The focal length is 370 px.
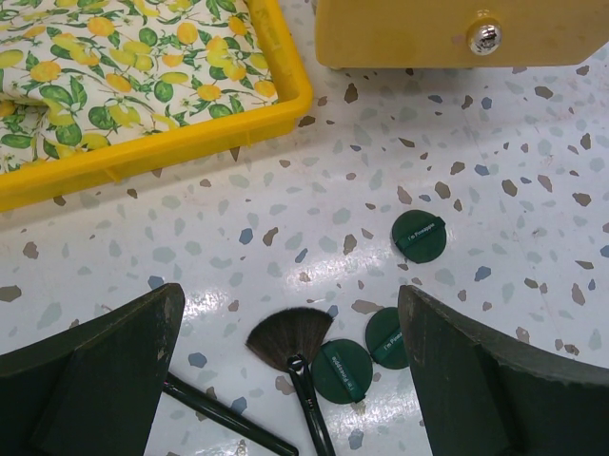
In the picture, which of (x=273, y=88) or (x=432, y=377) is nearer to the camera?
(x=432, y=377)

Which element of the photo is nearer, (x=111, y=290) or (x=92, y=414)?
(x=92, y=414)

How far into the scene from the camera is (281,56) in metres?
0.337

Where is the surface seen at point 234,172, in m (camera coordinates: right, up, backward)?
(-0.073, 0.057, -0.358)

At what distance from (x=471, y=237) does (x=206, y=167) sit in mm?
264

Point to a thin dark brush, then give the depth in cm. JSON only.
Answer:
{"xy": [224, 418], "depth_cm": 28.9}

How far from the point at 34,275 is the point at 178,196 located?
0.457 feet

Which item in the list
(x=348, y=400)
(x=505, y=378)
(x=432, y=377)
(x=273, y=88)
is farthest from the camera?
(x=273, y=88)

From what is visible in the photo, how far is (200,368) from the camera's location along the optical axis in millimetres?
309

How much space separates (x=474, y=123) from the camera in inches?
15.46

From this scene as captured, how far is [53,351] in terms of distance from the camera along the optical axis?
0.080 meters

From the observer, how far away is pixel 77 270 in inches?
12.72

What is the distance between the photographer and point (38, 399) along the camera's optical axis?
6.8 cm

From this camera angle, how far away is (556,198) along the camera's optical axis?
376mm

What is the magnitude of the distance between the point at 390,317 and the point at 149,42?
346mm

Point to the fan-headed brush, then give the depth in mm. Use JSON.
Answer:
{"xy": [290, 337], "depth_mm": 309}

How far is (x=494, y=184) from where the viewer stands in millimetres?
375

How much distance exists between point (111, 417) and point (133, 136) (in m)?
0.275

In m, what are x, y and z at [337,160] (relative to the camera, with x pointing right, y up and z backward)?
(0.027, 0.071, -0.369)

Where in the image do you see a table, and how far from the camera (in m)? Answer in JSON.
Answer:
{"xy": [324, 218], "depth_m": 0.352}
